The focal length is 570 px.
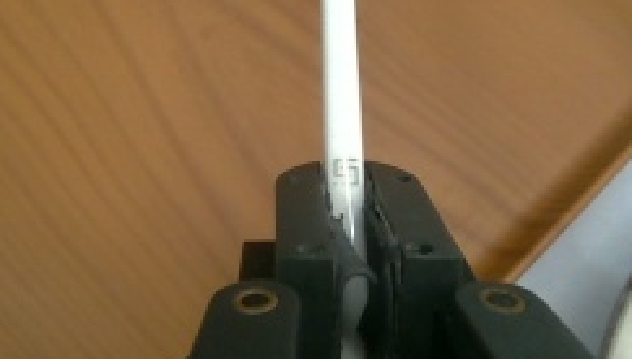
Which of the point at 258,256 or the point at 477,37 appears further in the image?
the point at 477,37

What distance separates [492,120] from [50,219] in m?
0.13

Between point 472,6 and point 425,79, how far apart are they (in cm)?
3.1

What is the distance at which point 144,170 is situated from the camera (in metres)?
0.16

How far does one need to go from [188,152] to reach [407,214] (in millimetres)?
94

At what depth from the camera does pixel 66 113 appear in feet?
0.55

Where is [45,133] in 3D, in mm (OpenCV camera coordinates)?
(-81, -14, 165)

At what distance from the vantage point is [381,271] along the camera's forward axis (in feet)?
0.27

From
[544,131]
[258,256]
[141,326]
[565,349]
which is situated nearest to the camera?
[565,349]

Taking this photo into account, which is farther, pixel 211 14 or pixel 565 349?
pixel 211 14

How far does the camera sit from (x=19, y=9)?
17.6 centimetres

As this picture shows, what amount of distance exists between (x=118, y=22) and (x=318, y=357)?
0.14 meters

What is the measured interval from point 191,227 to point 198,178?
0.58 inches

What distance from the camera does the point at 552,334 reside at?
0.07 m

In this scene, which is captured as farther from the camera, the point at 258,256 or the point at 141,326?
the point at 141,326

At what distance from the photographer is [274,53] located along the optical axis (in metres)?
0.18

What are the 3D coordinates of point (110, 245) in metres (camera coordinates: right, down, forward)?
(-0.058, 0.019, 0.158)

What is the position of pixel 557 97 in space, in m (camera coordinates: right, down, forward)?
(0.075, -0.025, 0.177)

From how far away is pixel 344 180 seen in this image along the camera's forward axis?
4.03 inches

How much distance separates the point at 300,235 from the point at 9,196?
11.5 cm

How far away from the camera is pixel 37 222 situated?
0.521 feet

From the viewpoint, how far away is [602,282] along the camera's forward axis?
16.7cm

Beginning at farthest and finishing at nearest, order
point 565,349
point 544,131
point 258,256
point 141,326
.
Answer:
point 544,131, point 141,326, point 258,256, point 565,349
